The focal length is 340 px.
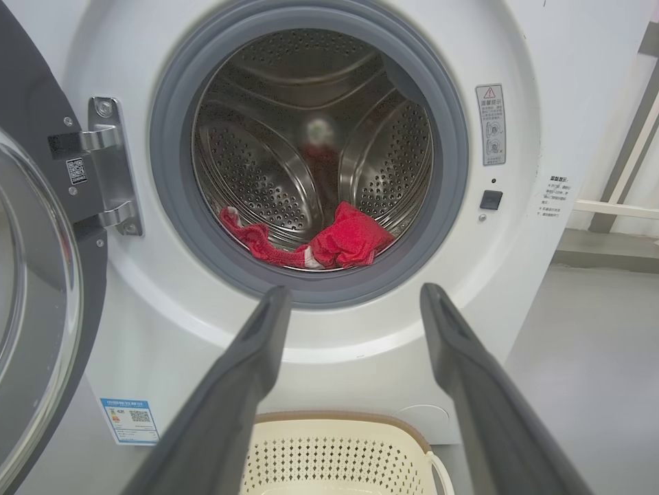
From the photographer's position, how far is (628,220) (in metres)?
1.36

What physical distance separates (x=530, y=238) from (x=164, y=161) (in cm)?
40.7

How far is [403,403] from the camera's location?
0.51 m

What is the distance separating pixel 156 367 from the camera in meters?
0.46

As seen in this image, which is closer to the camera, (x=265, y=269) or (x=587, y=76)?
(x=587, y=76)

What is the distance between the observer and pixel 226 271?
40.8 centimetres

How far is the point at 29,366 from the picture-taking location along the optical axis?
24.0cm

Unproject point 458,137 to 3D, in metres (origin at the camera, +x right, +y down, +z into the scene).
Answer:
(0.132, -0.112, 0.334)

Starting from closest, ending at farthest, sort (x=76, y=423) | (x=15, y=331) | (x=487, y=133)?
(x=15, y=331), (x=487, y=133), (x=76, y=423)

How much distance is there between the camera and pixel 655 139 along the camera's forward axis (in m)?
1.19

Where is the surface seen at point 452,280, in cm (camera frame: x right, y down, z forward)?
(15.7, 4.3, 42.0)

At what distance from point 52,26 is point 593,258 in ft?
5.21

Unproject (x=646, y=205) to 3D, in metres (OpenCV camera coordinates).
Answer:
(1.368, -0.178, 1.316)

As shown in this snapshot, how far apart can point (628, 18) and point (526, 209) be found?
0.20 m

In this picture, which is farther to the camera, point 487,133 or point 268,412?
point 268,412

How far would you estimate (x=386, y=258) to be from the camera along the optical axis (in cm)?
44.2

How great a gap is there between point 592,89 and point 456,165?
14.7cm

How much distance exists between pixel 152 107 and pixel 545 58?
14.50 inches

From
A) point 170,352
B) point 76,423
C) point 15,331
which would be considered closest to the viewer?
point 15,331

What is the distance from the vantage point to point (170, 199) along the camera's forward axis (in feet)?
1.19

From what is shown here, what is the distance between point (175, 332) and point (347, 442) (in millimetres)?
295

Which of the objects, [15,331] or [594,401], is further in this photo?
[594,401]

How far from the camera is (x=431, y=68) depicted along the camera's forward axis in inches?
11.80
